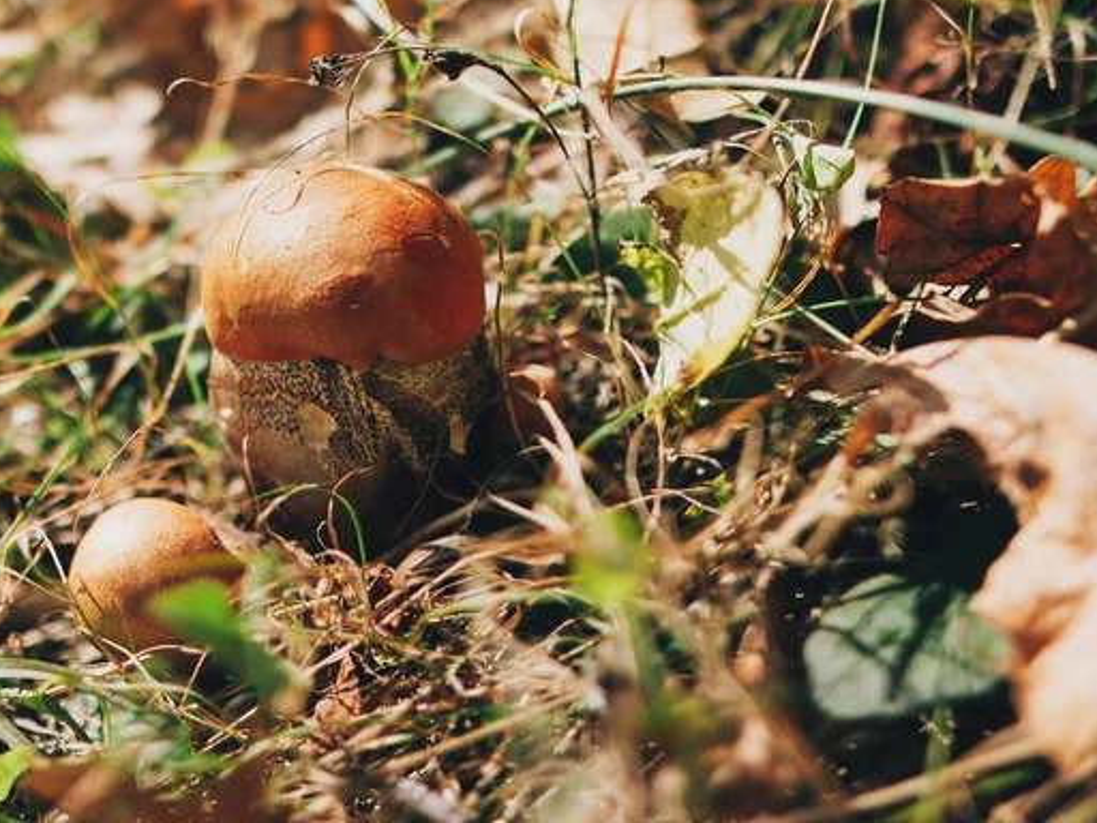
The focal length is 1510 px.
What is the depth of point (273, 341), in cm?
29.2
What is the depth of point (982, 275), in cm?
28.9
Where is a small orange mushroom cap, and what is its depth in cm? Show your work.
Location: (343, 271)
Edge pixels: (204, 271), (481, 271)
Size in the image = 481 - 204 = 277 px
Physical size ≈ 5.3 cm
Distance = focal length · physical size / size in the image = 1510 · 5.3 / 277 = 28.9 cm
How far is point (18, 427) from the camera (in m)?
0.373
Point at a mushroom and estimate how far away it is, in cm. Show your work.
Location: (348, 339)
Edge pixels: (335, 163), (373, 541)
Size in the image = √((373 - 335)² + (541 - 163)²) = 380 px
Physical size ≈ 7.4 cm
Distance = focal length · physical size / size in the image = 1510 · 7.4 / 380 = 29.4 cm
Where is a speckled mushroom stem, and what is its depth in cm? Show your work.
Location: (350, 427)
Edge pixels: (223, 434), (496, 395)
Size in the image = √((496 - 223)² + (434 - 395)²) = 276 px
Physical size ≈ 5.7 cm
Distance = focal length · physical size / size in the image = 1510 · 5.7 / 276 = 31.2 cm
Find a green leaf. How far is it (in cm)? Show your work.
Location: (712, 266)
Edge pixels: (686, 384), (733, 170)
Size in the image = √((733 - 686)² + (384 - 170)²) = 219 px
Physical size ≈ 4.4 cm
Distance = focal length · physical size / size in the image = 1510 · 4.4 / 219 = 30.3 cm
